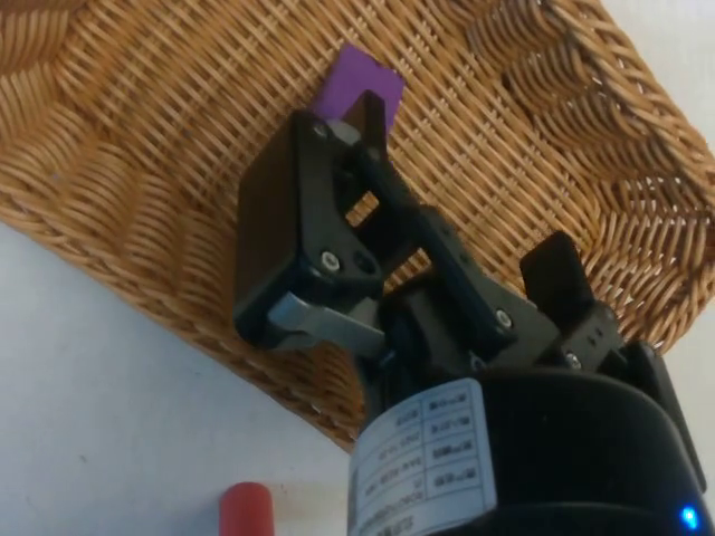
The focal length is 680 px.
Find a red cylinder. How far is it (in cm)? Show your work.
Position in the image: (247, 503)
Endpoints: (220, 509), (272, 509)
Span in the image = 272 − 220 = 52 px
Physical span ≈ 2.7 cm
Distance = focal length × physical span ÷ span in the image = 680 × 2.7 ÷ 52 = 35.3 cm
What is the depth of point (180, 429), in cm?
34.8
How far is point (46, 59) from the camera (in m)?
0.250
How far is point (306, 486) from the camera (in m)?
0.381
